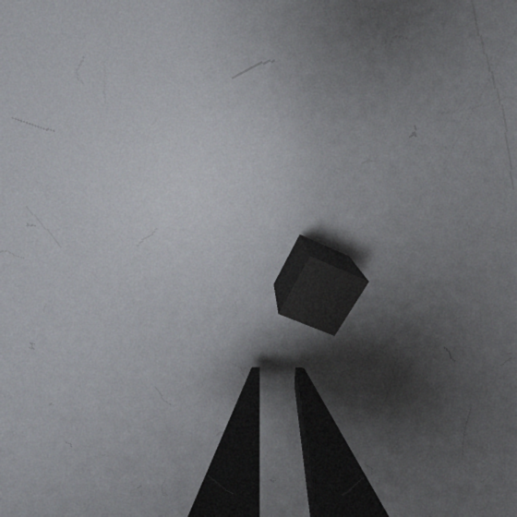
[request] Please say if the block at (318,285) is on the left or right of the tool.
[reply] Right.
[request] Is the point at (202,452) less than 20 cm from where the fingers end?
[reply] Yes.
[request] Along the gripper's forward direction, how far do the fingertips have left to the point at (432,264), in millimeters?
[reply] 12 mm.
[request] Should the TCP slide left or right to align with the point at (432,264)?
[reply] Right.
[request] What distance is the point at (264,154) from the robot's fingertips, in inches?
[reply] 4.2 in.
